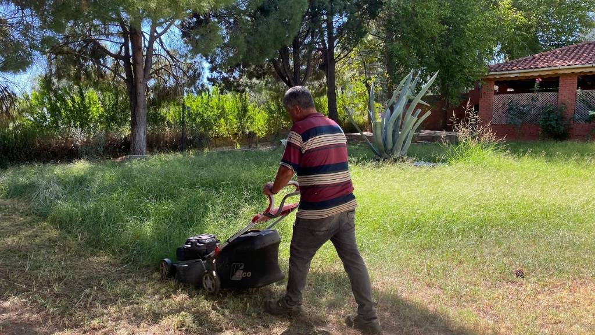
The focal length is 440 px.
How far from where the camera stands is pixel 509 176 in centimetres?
747

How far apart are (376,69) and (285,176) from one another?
19.6m

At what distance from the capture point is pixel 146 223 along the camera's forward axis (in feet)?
16.4

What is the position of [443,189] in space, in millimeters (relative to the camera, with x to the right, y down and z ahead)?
(2139, 327, 6461)

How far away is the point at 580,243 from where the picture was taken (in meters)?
4.64

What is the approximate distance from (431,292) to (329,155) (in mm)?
1707

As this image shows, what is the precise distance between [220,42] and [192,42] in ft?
2.20

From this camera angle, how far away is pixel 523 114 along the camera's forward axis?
16.5 metres

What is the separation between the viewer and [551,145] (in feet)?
41.1

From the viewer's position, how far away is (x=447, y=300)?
361 cm

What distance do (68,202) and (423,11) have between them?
12766 mm

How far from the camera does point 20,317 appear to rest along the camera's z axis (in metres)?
3.29

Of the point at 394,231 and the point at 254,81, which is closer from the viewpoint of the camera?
the point at 394,231

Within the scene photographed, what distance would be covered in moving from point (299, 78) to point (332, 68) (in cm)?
136

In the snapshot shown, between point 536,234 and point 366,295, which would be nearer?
point 366,295

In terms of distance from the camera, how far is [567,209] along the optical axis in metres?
5.70

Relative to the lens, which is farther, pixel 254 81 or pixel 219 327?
pixel 254 81

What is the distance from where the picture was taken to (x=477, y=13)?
1547cm

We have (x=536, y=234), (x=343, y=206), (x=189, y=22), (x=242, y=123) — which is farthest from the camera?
(x=242, y=123)

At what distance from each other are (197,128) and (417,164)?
8.97 metres

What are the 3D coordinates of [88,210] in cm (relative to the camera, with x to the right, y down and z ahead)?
(-248, 51, 523)

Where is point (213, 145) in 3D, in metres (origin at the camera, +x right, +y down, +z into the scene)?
(-3.14, -0.81, 16.48)

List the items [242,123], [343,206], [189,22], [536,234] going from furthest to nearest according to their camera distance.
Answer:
[242,123] → [189,22] → [536,234] → [343,206]
